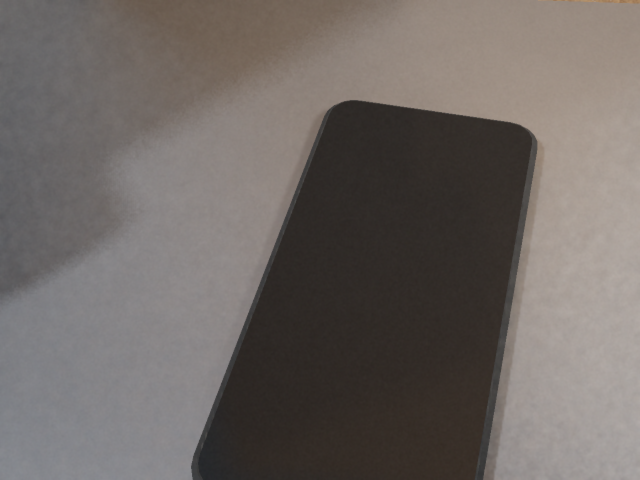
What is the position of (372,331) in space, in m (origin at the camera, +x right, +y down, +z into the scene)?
(0.014, 0.025, 0.242)

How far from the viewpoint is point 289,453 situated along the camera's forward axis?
221 mm

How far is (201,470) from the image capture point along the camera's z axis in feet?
0.718

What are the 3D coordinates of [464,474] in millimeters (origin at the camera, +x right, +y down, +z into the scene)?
(35, 57, 215)

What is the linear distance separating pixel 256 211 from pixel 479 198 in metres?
0.070

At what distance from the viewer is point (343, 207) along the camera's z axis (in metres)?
0.271

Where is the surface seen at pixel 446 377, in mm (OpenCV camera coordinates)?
(33, 36, 232)

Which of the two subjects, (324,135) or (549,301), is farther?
(324,135)

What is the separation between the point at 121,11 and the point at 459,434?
8.79 inches

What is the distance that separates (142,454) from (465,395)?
8.5 centimetres

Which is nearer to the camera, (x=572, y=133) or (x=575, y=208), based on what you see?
(x=575, y=208)

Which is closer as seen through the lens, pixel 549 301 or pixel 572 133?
pixel 549 301

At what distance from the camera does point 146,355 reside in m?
0.251

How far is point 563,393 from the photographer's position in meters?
0.237

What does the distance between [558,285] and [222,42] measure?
0.159 metres

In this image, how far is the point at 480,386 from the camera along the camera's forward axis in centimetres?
23.0

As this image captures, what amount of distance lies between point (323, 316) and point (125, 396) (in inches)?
2.29

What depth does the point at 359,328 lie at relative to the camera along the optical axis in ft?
0.797

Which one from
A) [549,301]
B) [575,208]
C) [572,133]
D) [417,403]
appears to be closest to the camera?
[417,403]

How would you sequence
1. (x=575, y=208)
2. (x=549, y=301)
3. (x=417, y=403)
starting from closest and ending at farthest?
(x=417, y=403) < (x=549, y=301) < (x=575, y=208)

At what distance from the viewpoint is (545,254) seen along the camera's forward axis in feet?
0.874

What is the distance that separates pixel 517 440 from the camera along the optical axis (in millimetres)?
229

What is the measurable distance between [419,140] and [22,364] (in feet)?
0.457
